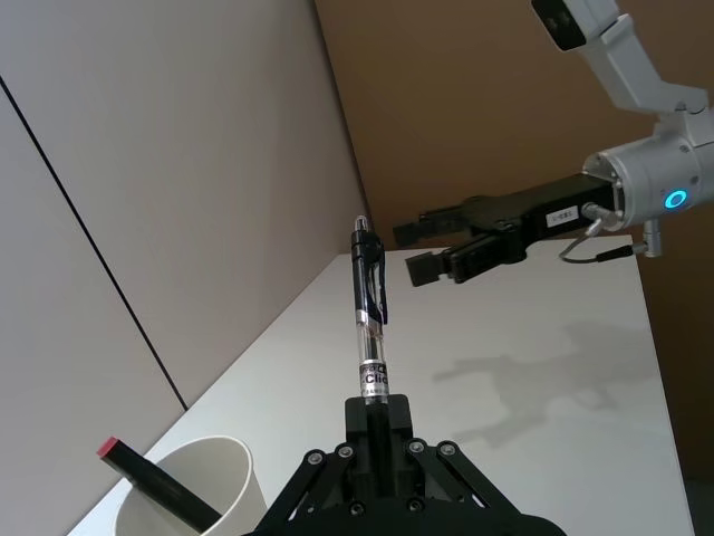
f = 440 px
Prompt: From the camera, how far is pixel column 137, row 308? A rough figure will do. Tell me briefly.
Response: Relative to the camera, pixel column 137, row 308 sits at a depth of 0.50 m.

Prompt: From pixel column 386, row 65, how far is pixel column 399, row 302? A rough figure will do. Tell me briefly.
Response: The 3D distance between pixel column 386, row 65 and pixel column 399, row 302 comes to 0.42 m.

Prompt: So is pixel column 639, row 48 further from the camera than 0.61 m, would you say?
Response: No.

